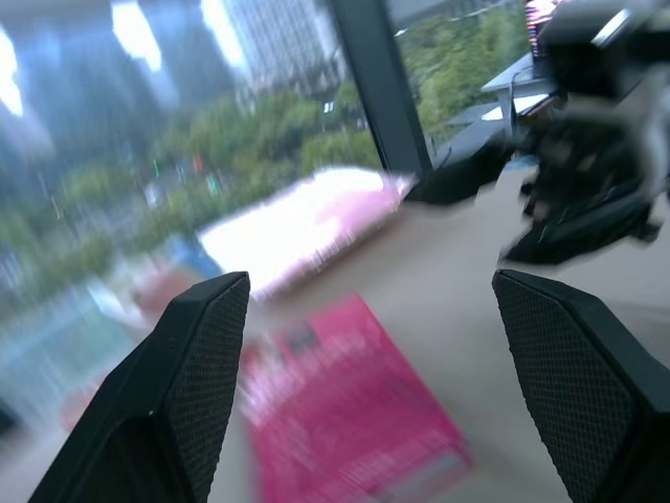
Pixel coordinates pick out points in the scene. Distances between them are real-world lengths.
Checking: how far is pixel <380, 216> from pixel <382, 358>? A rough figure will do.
approx 10 inches
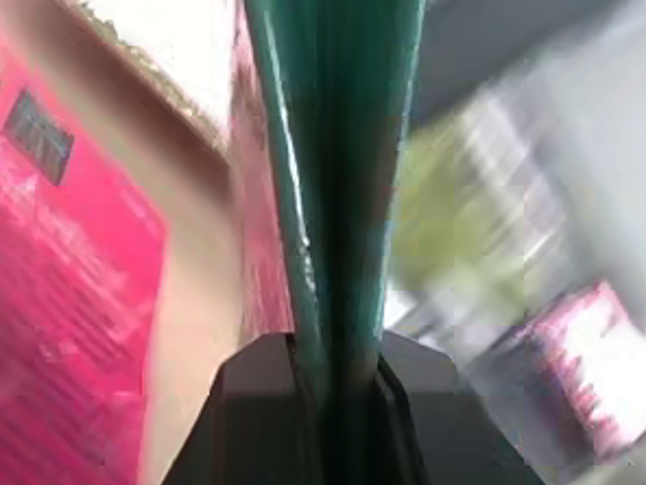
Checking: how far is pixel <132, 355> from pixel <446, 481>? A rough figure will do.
approx 10 inches
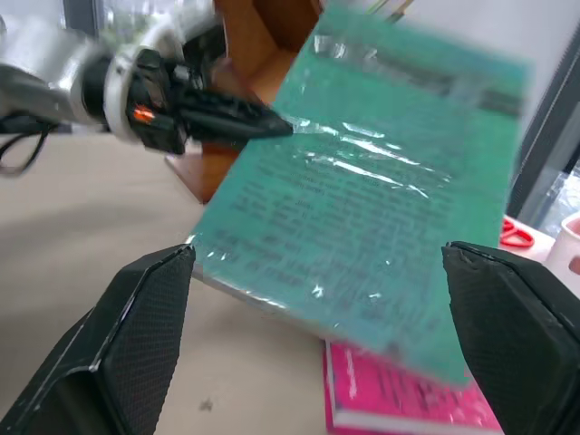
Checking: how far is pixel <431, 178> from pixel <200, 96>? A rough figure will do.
approx 6 inches
